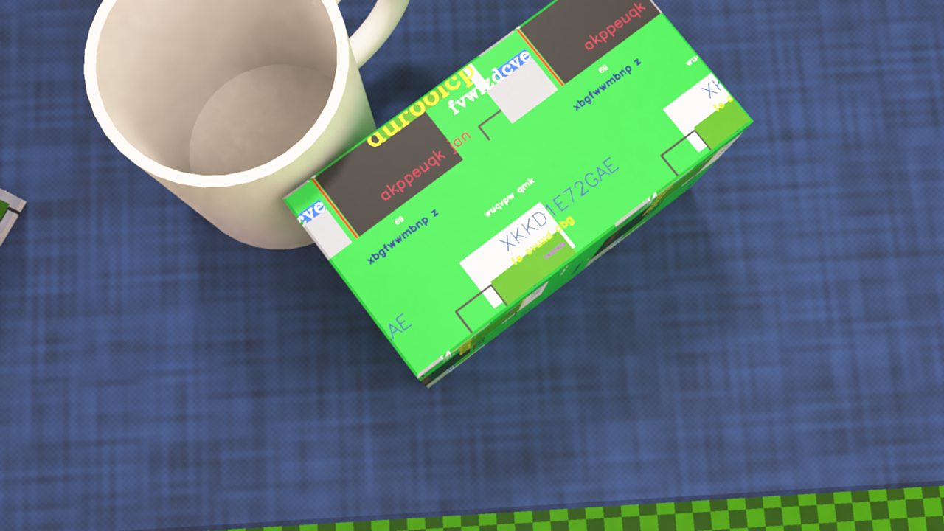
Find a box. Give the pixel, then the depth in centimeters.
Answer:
(517, 175), 27.4 centimeters

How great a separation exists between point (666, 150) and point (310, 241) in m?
0.136

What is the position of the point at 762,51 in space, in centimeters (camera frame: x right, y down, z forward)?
(10.9, -8.0, 36.5)

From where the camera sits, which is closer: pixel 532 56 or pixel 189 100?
pixel 532 56

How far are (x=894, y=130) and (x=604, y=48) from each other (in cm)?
14.3

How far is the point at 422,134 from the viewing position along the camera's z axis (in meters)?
0.275

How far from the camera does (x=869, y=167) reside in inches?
14.08

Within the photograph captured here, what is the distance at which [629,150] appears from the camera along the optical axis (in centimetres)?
27.5

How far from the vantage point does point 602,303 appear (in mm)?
349

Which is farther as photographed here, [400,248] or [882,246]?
[882,246]

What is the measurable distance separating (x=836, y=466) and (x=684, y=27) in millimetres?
169

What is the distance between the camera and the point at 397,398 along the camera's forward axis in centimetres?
34.3

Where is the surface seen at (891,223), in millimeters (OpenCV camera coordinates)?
(153, -15, 354)

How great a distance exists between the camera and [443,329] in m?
0.267

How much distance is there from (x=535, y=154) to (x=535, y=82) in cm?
2.1

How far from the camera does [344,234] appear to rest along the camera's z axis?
271 millimetres

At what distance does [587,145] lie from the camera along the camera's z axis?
27.5 cm

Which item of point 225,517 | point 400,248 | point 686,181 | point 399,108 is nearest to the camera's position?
point 400,248
